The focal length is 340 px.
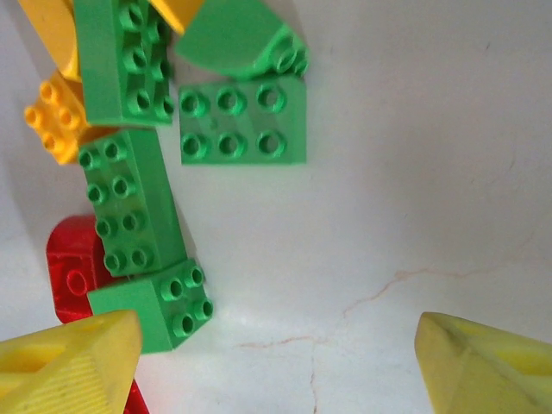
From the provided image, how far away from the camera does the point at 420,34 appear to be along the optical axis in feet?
0.391

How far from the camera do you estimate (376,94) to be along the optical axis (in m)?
0.127

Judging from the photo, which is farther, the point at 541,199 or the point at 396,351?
the point at 396,351

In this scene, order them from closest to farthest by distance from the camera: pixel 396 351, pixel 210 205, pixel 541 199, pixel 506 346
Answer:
1. pixel 506 346
2. pixel 541 199
3. pixel 396 351
4. pixel 210 205

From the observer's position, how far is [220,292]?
16.3cm

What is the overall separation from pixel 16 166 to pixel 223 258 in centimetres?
14.5

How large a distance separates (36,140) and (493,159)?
226 mm

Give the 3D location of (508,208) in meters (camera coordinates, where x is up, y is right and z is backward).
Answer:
(0.000, 0.082, -0.117)

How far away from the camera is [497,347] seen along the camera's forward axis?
2.79 inches

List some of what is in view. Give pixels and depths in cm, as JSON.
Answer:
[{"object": "matt white table", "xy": [414, 172], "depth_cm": 12.6}]

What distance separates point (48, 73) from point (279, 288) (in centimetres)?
16.8

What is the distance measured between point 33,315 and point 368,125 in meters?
0.232

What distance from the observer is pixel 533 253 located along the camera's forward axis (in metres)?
0.116

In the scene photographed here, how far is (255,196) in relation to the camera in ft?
0.490

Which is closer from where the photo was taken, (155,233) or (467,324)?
(467,324)

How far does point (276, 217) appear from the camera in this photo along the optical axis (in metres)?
0.147

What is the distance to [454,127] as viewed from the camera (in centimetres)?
11.9

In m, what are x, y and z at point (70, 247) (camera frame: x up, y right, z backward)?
(-0.019, -0.099, -0.163)
